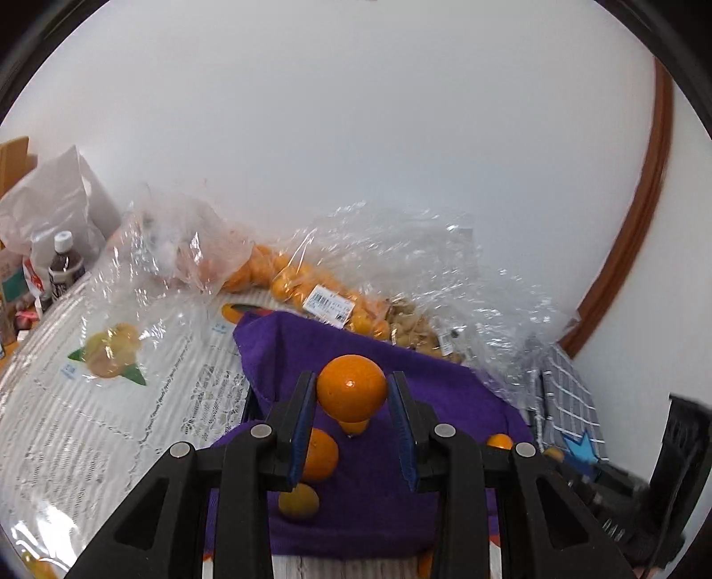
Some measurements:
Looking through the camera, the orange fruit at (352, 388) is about 4.2 in away.
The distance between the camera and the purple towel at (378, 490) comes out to 7.4 in.
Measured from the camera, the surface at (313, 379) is 4.4 in away.
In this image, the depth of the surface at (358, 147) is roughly 13.6 in.
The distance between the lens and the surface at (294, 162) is 13.8 in.
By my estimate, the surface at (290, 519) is 5.4 in from the camera.
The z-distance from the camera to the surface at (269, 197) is 14.7 in.
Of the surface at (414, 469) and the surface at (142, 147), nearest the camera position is the surface at (414, 469).
